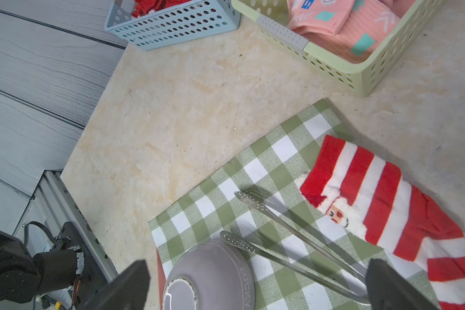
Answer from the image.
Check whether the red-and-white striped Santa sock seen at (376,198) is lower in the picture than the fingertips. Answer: no
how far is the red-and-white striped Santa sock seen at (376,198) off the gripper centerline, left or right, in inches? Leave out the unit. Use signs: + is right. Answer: +4.4
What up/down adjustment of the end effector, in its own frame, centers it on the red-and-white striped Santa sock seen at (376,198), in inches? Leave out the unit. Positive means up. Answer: -2.3
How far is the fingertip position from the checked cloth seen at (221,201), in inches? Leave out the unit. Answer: 8.9
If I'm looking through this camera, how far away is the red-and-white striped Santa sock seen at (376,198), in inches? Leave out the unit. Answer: 8.5
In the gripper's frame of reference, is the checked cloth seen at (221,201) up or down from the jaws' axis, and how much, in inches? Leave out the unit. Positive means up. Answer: -5.0
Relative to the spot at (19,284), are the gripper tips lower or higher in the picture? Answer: higher
